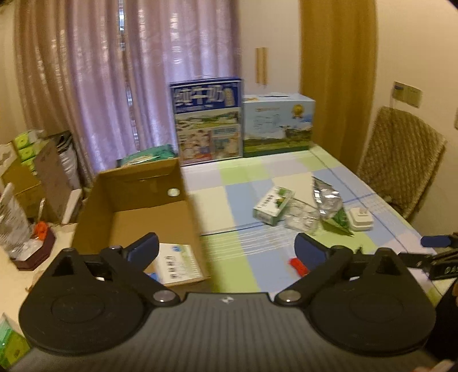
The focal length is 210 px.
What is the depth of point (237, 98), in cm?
63.3
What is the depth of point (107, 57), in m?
1.160
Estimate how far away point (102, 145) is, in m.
1.493
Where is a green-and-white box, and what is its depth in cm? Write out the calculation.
Pixel: (269, 209)
Edges: (262, 197), (284, 210)
Size in the image = √((284 − 262)² + (210 − 197)²) = 26 px
True size ≈ 6.2 cm
Distance = focal length × true size / size in the image = 210 × 6.2 / 26 = 50.1 cm
